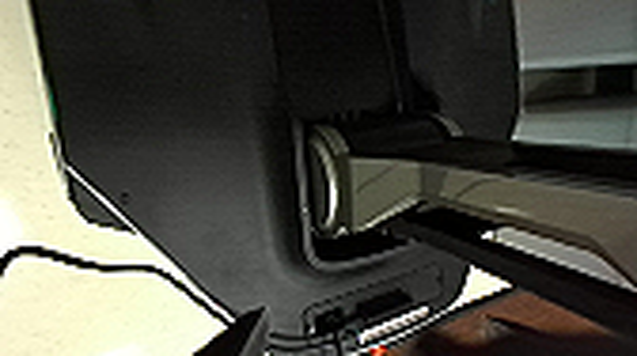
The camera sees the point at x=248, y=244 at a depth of 38 cm.
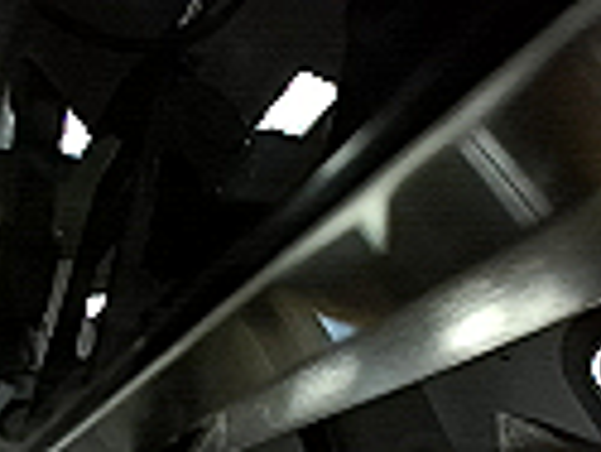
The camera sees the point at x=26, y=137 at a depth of 13 cm.
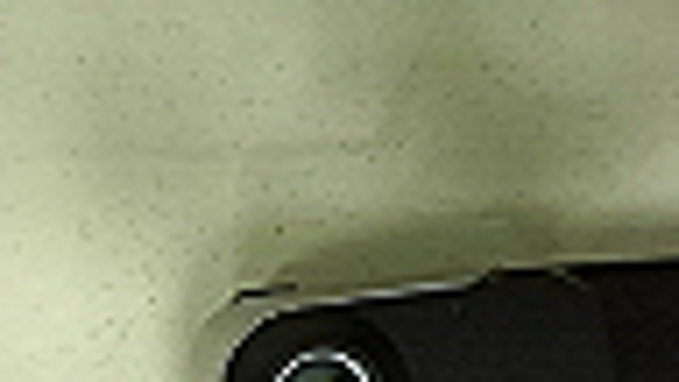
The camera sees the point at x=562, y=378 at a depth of 35 cm.
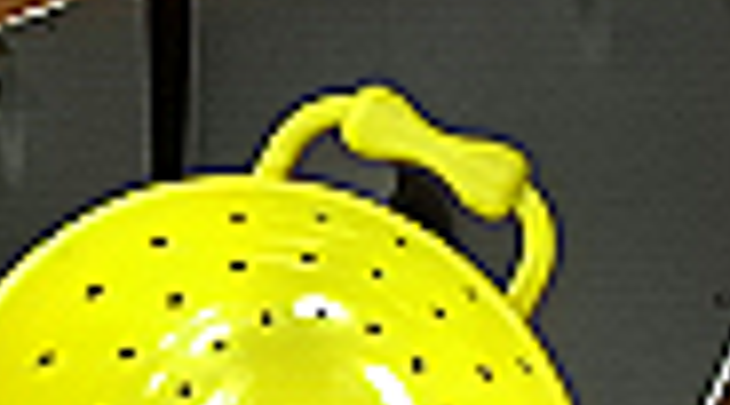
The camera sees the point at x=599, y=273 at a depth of 39 cm.
